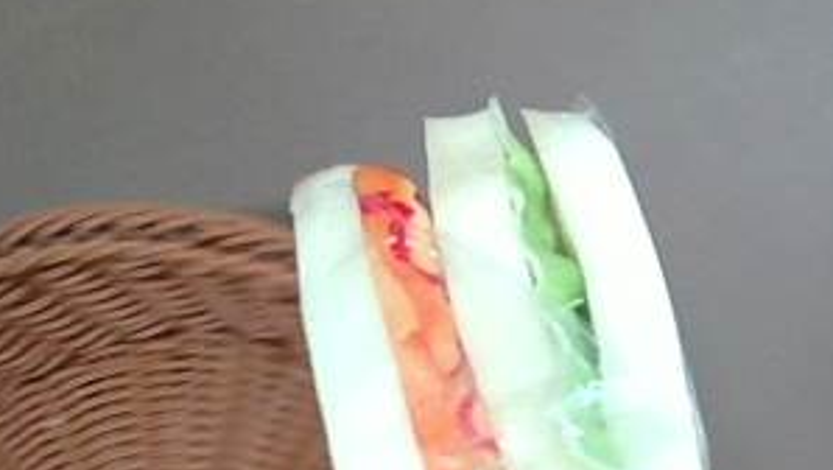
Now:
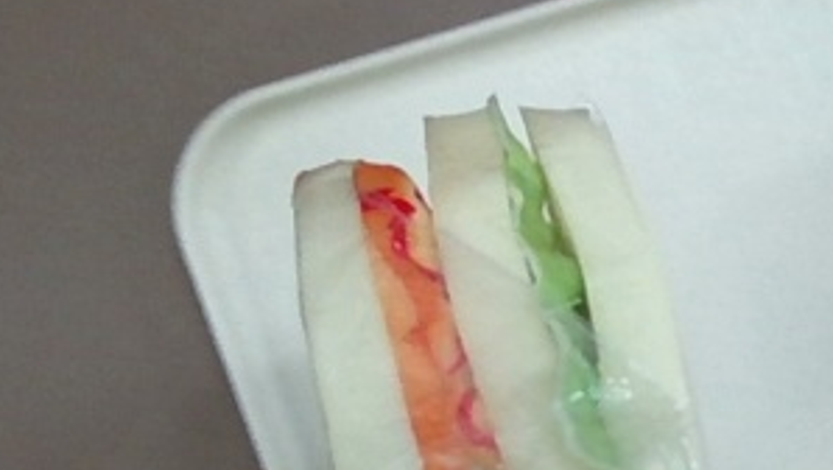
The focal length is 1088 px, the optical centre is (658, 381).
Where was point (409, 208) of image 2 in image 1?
moved
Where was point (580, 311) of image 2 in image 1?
moved
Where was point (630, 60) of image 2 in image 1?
out of view
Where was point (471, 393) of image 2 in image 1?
moved
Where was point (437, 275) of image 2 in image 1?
moved
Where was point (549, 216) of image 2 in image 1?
moved
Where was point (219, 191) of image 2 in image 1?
out of view
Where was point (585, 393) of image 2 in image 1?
moved
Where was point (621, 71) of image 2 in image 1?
out of view
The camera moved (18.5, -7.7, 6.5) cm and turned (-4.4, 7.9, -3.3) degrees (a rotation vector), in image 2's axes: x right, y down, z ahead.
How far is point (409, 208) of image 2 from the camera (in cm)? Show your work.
In image 1: it moved, so can't triangulate
Depth ≈ 13.2 cm
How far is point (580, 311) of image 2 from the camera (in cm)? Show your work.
In image 1: it moved, so can't triangulate
Depth ≈ 12.8 cm
